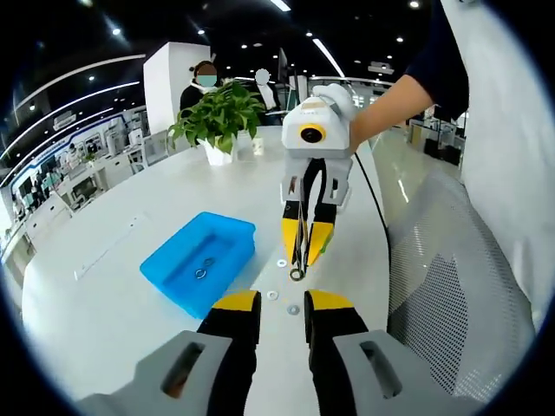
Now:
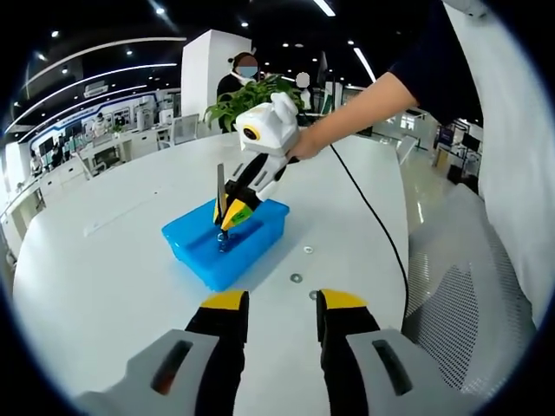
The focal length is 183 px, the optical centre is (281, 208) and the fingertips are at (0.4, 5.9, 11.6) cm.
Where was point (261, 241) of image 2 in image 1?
[235, 262]
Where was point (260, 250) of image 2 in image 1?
[235, 270]
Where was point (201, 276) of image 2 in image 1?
[183, 306]
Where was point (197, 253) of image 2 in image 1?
[176, 283]
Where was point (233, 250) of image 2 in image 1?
[209, 274]
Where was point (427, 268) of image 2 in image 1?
[409, 259]
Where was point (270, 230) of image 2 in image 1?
[241, 249]
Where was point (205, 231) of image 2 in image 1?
[182, 259]
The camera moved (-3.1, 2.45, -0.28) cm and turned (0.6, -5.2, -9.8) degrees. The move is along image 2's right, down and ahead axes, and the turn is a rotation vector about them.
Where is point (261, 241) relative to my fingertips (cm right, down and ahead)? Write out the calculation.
Same point in image 1: (235, 262)
Lens distortion: too large to triangulate
Depth by eye ≈ 25.3 cm
Right of the camera = (x − centre x) × depth / focal length = (261 − 281) × 25.3 / 183 = -2.8 cm
Down from the camera = (y − centre y) × depth / focal length = (241 − 208) × 25.3 / 183 = 4.6 cm
Offset = (right, down, depth) − fingertips = (-2.8, 4.6, 25.3) − (0.4, 5.9, 11.6) = (-3.2, -1.3, 13.7) cm
Between the fingers? no
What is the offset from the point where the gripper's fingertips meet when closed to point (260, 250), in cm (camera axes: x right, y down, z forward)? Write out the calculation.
Same point in image 1: (235, 270)
Lens distortion: too large to triangulate
Depth by eye ≈ 26.0 cm
Right of the camera = (x − centre x) × depth / focal length = (260 − 281) × 26.0 / 183 = -3.0 cm
Down from the camera = (y − centre y) × depth / focal length = (250 − 208) × 26.0 / 183 = 6.0 cm
Offset = (right, down, depth) − fingertips = (-3.0, 6.0, 26.0) − (0.4, 5.9, 11.6) = (-3.4, 0.1, 14.4) cm
Between the fingers? no
